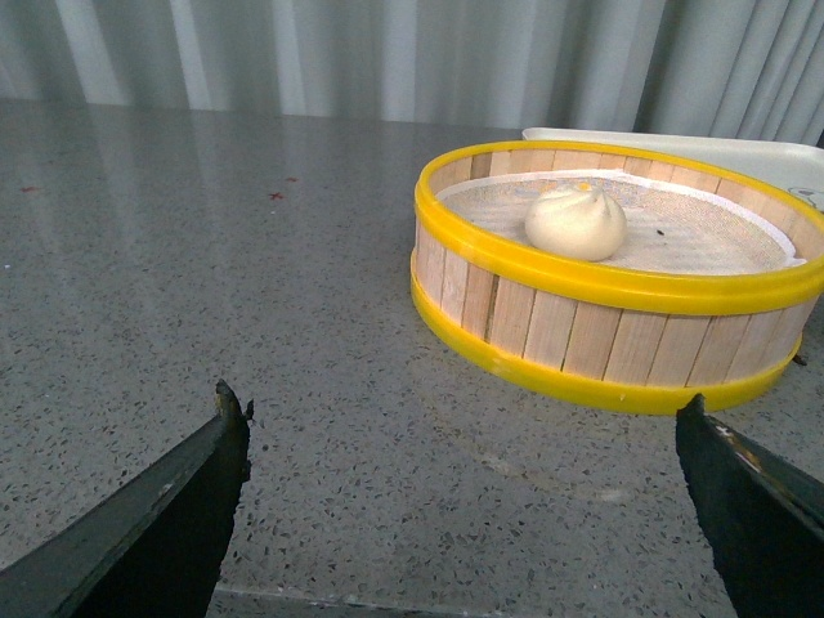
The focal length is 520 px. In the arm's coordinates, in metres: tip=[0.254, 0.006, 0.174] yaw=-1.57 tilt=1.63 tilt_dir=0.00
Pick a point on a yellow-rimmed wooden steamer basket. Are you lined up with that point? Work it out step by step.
Yellow-rimmed wooden steamer basket: at (605, 335)
Spot straight below the gripper: below the image
Error right in the image ≈ 0.070 m
Error up in the image ≈ 0.100 m
Image right, in the arm's axes = (cos(yaw), sin(yaw)) = (cos(-1.57), sin(-1.57)) = (0.001, -1.000)
Image up, in the arm's axes = (-sin(yaw), cos(yaw)) = (1.000, 0.001)
Move = error right × image right + error up × image up = 0.070 × (0.001, -1.000) + 0.100 × (1.000, 0.001) = (0.100, -0.070) m
New position = tip + move = (0.254, 0.006) + (0.100, -0.070) = (0.354, -0.064) m
Length of the move = √(0.100² + (-0.070)²) = 0.122 m
Lined up (within 0.02 m)? 0.122 ≥ 0.02, so no
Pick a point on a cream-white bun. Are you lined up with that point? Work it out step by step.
Cream-white bun: at (576, 223)
Spot straight below the gripper: below the image
Error right in the image ≈ 0.081 m
Error up in the image ≈ 0.190 m
Image right, in the arm's axes = (cos(yaw), sin(yaw)) = (cos(-1.57), sin(-1.57)) = (0.001, -1.000)
Image up, in the arm's axes = (-sin(yaw), cos(yaw)) = (1.000, 0.001)
Move = error right × image right + error up × image up = 0.081 × (0.001, -1.000) + 0.190 × (1.000, 0.001) = (0.190, -0.081) m
New position = tip + move = (0.254, 0.006) + (0.190, -0.081) = (0.444, -0.075) m
Length of the move = √(0.190² + (-0.081)²) = 0.207 m
Lined up (within 0.02 m)? 0.207 ≥ 0.02, so no
